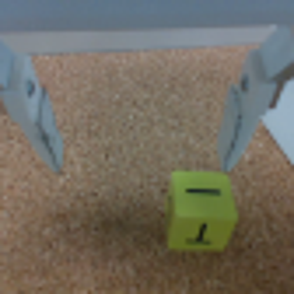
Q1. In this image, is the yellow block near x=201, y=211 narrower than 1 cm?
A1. Nope

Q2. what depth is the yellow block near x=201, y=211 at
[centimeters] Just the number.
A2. 20.2

